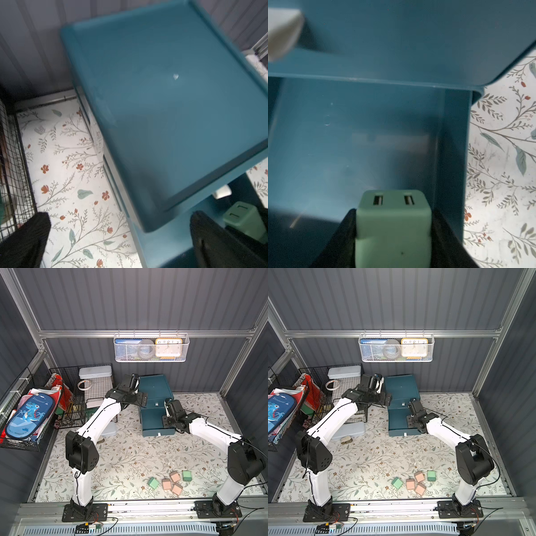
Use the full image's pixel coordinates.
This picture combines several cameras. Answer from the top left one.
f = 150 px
Fingertips to the mint green plug near column 244, row 215, what's the distance?

About 7.2 inches from the mint green plug near column 244, row 215.

